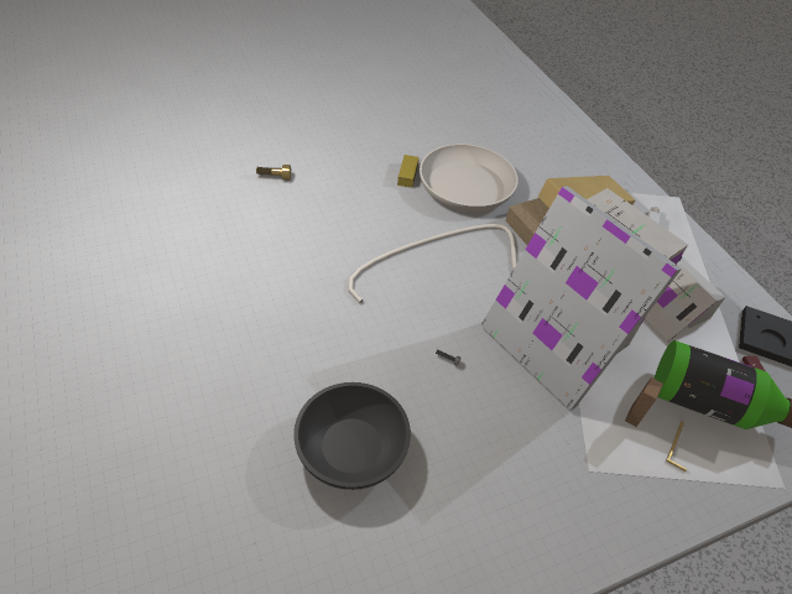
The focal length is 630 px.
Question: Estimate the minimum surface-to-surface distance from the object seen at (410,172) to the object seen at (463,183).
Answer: about 0.6 centimeters

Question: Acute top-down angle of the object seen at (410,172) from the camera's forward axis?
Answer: about 5 deg

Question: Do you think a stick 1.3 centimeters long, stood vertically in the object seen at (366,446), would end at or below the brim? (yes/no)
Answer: yes

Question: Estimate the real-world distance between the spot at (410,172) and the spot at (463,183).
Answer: about 8.3 centimeters

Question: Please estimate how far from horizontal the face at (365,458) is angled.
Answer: about 0 deg

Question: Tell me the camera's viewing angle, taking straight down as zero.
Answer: about 41 deg

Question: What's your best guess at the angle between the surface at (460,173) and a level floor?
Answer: about 0 deg

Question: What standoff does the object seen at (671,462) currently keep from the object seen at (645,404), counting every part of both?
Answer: about 3.9 centimeters

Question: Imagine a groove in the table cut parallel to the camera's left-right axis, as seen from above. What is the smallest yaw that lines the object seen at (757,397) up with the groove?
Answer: about 23 deg

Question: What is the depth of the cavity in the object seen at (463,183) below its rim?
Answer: about 2.2 centimeters

